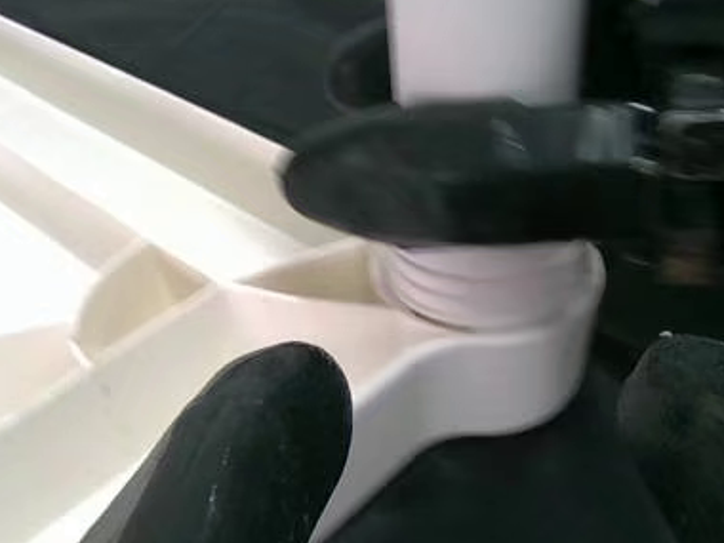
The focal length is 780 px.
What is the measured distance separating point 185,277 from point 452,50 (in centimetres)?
9.3

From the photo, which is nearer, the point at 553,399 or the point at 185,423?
the point at 185,423

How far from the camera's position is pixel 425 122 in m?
0.13

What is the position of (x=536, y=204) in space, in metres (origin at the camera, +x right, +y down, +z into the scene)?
(0.028, -0.010, 0.124)

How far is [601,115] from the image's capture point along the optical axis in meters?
0.12

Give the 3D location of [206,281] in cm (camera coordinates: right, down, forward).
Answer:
(-3.6, 0.3, 18.6)

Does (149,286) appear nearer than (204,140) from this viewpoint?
Yes

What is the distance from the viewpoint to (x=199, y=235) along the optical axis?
0.853ft

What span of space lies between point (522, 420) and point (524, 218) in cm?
6.4

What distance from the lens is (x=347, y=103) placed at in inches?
6.80

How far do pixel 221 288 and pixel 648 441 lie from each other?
0.378 ft

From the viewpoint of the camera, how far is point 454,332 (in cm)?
16.8

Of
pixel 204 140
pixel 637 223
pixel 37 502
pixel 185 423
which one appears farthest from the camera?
pixel 204 140

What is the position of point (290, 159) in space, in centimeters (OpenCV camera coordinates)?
(-1.2, -2.0, 14.2)

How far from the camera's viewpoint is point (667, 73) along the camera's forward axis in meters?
0.12

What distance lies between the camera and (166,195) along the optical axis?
0.28m

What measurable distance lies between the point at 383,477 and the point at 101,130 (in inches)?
8.64

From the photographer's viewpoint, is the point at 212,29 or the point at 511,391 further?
the point at 212,29

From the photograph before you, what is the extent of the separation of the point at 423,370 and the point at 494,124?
6.1 cm

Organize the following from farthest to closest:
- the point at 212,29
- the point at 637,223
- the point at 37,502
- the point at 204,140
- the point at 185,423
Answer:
the point at 212,29, the point at 204,140, the point at 37,502, the point at 637,223, the point at 185,423

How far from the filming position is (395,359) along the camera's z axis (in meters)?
0.17

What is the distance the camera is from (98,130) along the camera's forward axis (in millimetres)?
329

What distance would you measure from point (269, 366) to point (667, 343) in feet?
0.15
